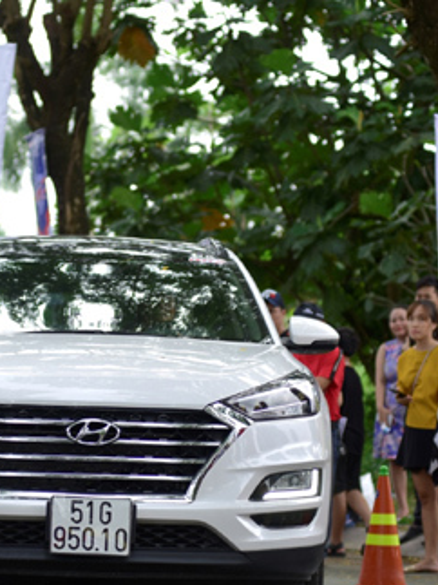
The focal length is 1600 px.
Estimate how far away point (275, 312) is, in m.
12.547
